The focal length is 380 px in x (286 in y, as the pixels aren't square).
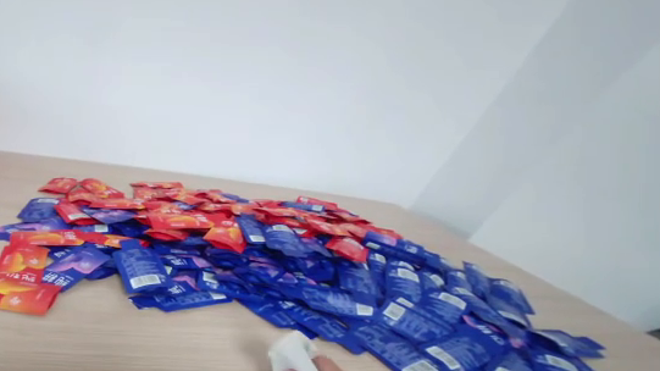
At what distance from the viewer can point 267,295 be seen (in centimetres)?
52.6

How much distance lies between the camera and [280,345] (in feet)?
1.17

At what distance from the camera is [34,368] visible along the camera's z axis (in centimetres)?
25.6

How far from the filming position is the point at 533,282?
967 mm

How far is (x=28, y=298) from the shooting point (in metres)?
0.33

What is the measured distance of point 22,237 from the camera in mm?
446

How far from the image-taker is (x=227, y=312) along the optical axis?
47.5cm

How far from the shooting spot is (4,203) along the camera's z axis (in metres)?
0.55

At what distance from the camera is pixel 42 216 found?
0.53 meters
